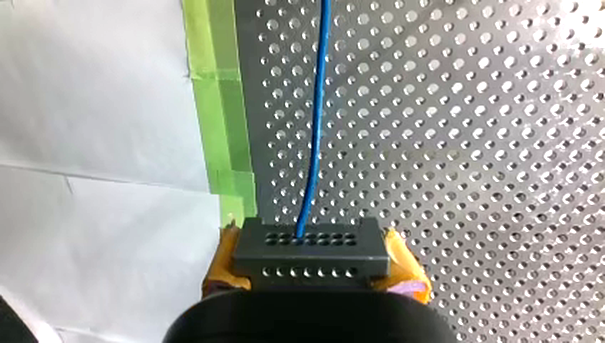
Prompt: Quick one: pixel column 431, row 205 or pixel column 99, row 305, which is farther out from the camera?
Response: Pixel column 99, row 305.

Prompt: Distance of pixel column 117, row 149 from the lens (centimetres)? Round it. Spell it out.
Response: Forty-six centimetres.

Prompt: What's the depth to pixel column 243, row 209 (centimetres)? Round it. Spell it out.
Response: Forty-five centimetres.

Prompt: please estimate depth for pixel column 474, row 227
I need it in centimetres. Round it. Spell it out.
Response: Forty-one centimetres.

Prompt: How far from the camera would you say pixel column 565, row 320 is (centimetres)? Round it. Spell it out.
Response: Forty-three centimetres.

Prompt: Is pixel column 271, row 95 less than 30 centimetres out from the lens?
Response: No.

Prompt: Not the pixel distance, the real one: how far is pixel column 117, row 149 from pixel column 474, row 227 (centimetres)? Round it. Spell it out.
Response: Thirty-eight centimetres.

